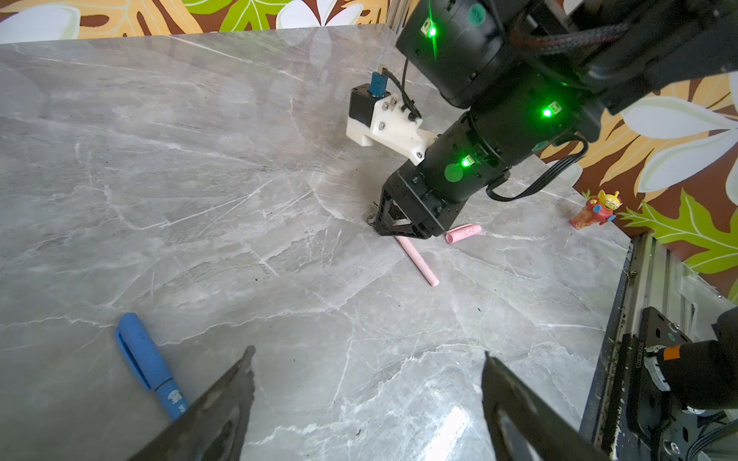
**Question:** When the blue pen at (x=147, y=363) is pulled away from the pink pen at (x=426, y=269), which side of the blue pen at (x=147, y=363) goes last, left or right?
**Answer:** Right

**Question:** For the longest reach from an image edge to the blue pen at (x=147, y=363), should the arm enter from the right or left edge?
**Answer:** Right

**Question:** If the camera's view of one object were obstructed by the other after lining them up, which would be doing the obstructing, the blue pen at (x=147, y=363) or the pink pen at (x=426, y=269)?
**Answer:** The blue pen

